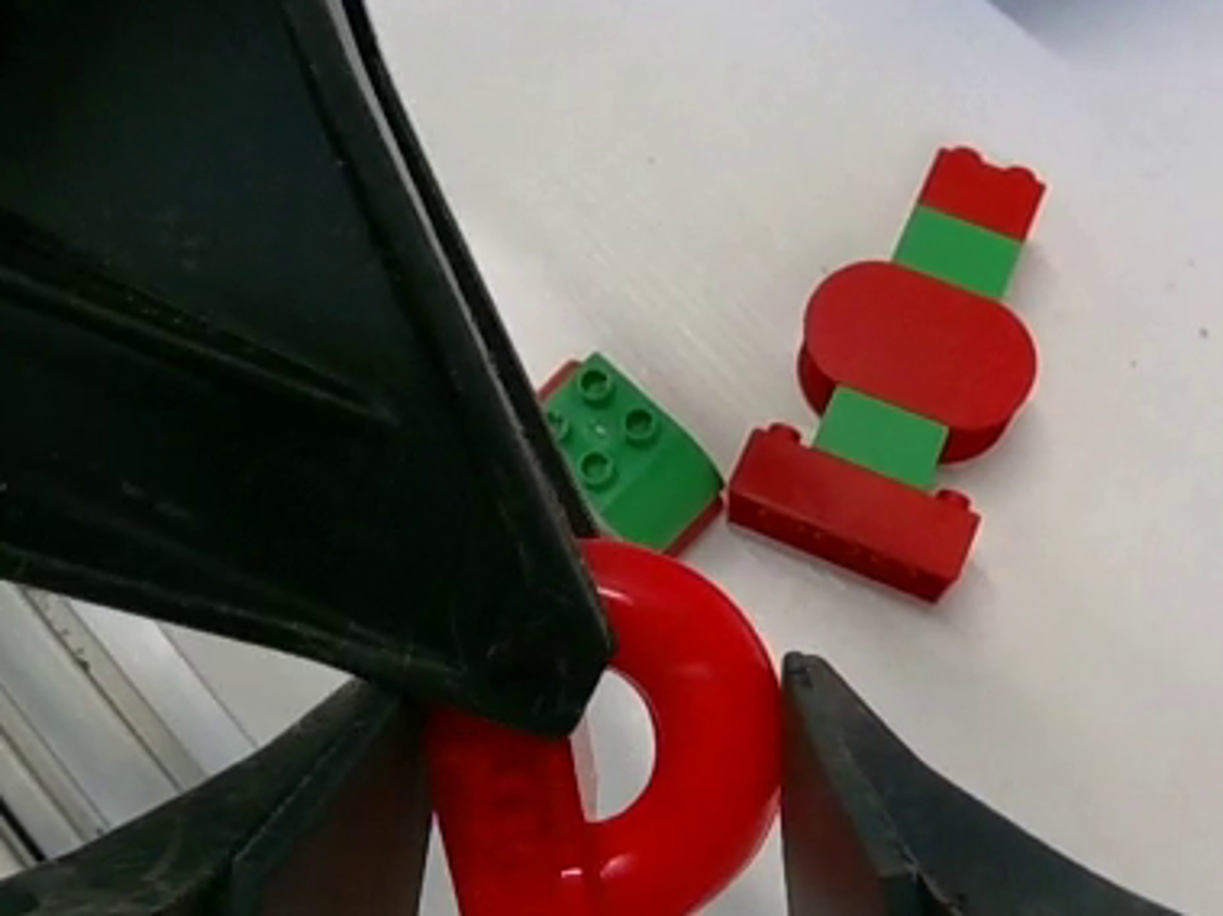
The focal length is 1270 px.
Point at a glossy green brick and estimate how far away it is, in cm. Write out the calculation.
Position in the image: (643, 472)
Opposite edges: (552, 386), (696, 529)
Size in pixels = √((696 - 552)² + (529 - 386)²) = 203 px
True size ≈ 5.4 cm
Depth = focal length × true size / size in pixels = 1270 × 5.4 / 203 = 33.8 cm
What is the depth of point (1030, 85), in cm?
39.0
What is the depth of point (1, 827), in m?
0.350
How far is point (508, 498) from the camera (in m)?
0.121
